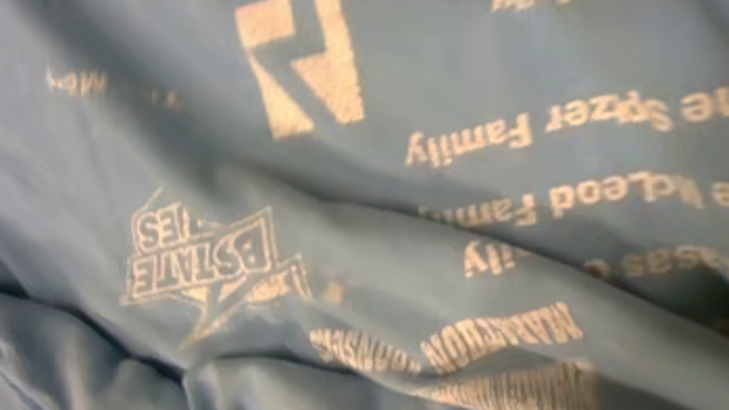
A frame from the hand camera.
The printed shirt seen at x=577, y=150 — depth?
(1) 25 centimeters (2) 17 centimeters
2
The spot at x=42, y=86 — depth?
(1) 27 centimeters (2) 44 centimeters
1
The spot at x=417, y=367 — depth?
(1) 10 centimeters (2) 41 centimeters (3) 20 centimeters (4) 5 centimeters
3
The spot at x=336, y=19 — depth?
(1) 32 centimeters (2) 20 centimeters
2
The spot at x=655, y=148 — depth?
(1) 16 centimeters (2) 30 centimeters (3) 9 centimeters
1
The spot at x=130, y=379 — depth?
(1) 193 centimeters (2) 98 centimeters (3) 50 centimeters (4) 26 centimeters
4
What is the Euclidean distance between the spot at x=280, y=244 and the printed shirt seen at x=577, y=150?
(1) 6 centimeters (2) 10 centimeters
2
